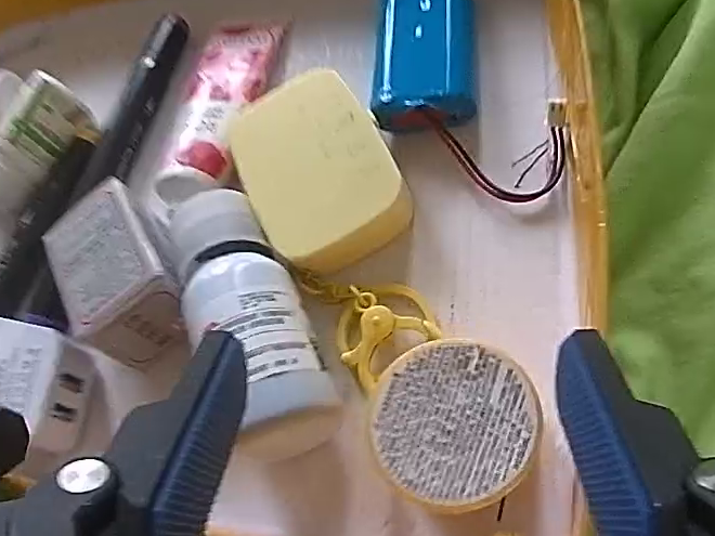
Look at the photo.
If the picture were gradually cropped from its left side, which of the white charger plug or the round yellow disc would survive longer?
Options: the round yellow disc | the white charger plug
the round yellow disc
If the yellow-walled tray seen at (579, 54) were pushed sideways toward the image's middle, would it go right or left?
Options: right | left
left
Sorting objects by depth in ascending order, with depth measured from the camera, which comes first, the blue battery pack or the round yellow disc?
Options: the blue battery pack | the round yellow disc
the round yellow disc
Compared with the white charger plug, which side edge of the frame is the round yellow disc farther from, right or left?
Options: left | right
left
Suppose a depth sensor's output is colored so far things are bright and near things are dark. Which of the blue battery pack or the round yellow disc shows up brighter?
Options: the blue battery pack | the round yellow disc
the blue battery pack
